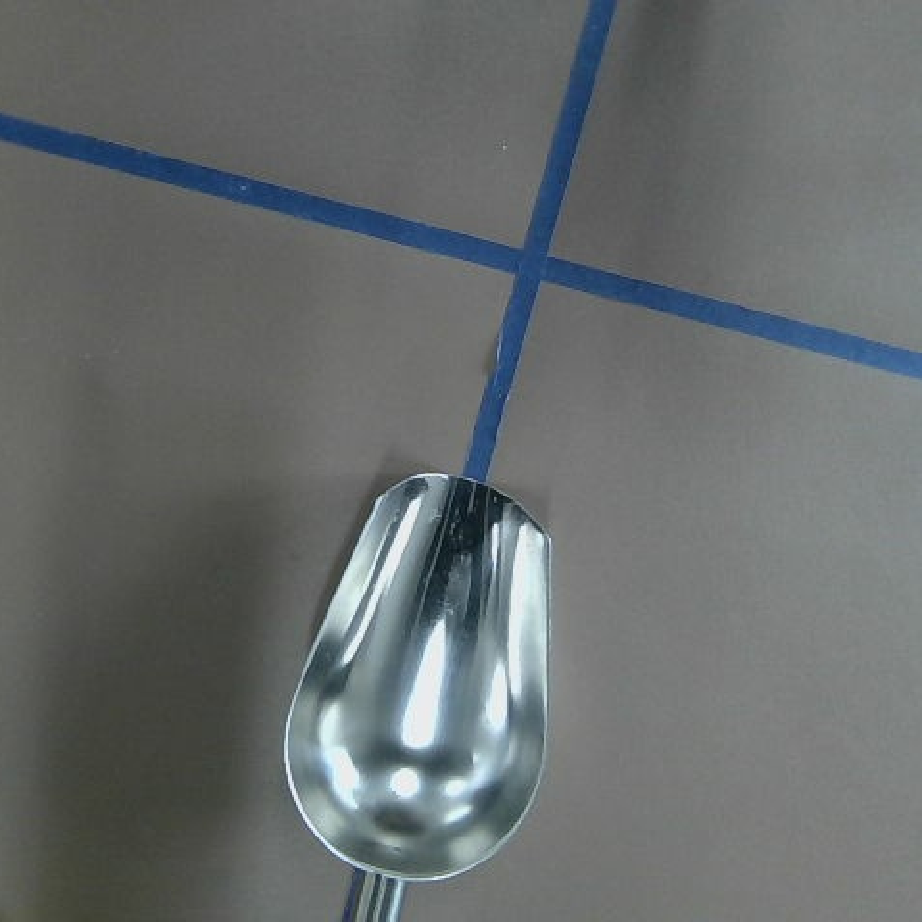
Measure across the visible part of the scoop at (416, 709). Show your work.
True span: about 15.2 cm
Edge pixels: (411, 880), (424, 475)
Apparent span = sqrt((424 - 411)^2 + (880 - 475)^2) = 405 px
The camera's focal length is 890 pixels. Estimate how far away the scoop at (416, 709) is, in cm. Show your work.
Depth = focal length * true span / apparent span = 890 * 15.2 / 405 = 33.4 cm
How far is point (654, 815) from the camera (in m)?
0.370
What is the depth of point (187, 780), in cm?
36.8
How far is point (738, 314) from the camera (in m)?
0.355
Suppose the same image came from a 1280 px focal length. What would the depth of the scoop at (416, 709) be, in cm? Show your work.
Depth = focal length * true span / apparent span = 1280 * 15.2 / 405 = 48.0 cm
